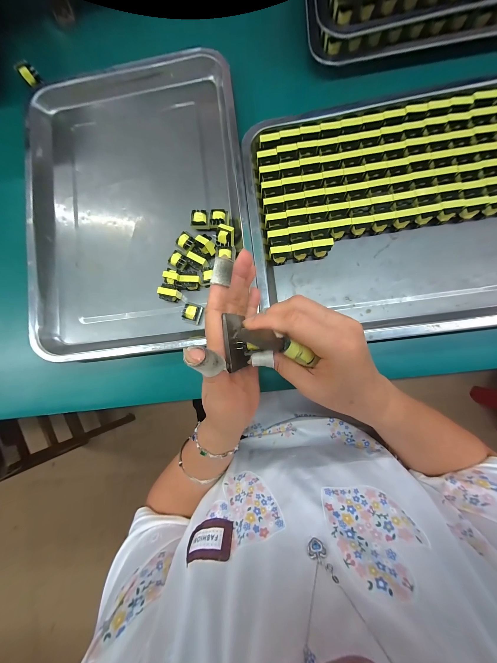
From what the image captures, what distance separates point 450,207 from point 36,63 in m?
0.611

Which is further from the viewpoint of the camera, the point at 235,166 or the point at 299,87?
the point at 299,87

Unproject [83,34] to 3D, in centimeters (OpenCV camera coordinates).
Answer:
(-24.9, -44.7, 32.7)

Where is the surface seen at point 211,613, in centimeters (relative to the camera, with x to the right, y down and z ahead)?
(-2.5, 19.4, 14.9)

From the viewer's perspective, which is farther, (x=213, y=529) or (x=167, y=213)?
(x=167, y=213)

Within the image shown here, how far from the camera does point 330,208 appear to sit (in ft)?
0.829

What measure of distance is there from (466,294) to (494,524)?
21.9 centimetres

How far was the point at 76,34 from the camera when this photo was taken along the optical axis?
12.88 inches

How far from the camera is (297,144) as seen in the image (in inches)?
10.29

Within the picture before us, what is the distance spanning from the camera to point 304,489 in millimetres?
218

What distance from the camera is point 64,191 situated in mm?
309

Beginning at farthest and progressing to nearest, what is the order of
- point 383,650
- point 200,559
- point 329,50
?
point 329,50
point 200,559
point 383,650

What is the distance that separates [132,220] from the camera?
0.297m

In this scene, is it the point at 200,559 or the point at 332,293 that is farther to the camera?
the point at 332,293

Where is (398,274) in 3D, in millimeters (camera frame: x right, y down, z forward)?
(183, -70, 264)

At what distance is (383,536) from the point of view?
0.172m

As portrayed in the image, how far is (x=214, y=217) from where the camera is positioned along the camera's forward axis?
0.880 feet

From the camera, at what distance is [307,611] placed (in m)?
0.143

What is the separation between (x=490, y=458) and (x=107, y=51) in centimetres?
74.5

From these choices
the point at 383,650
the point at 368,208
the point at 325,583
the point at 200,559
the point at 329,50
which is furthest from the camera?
the point at 329,50

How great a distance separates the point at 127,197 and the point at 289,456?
0.404 meters

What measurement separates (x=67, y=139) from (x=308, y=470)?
54.5 cm

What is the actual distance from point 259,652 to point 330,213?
1.195ft
